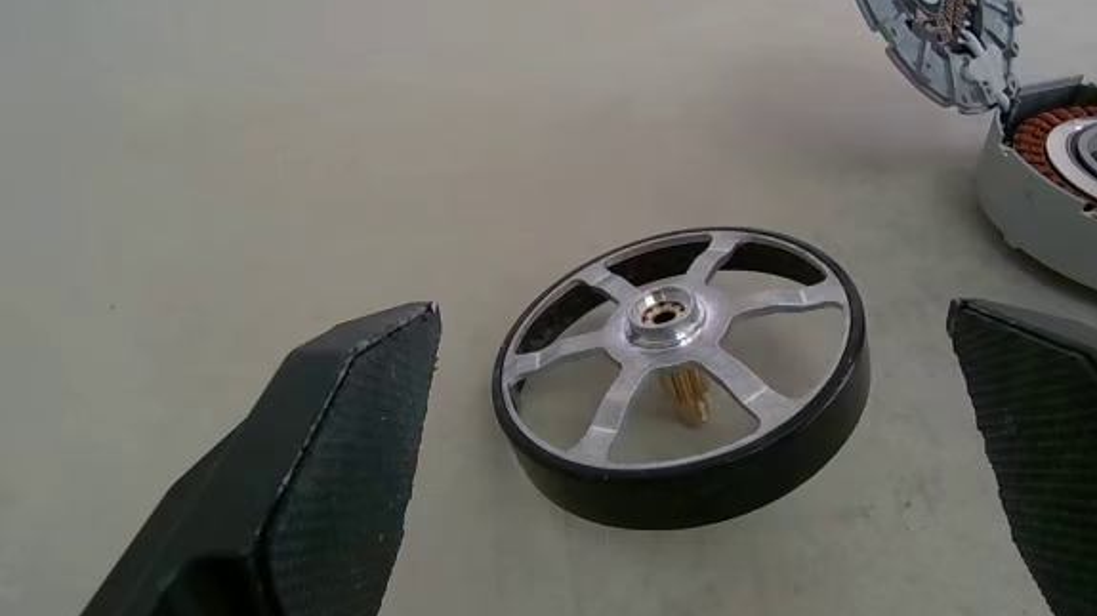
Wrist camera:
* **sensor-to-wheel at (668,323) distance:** 16.6 cm
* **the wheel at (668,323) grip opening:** 7.6 cm
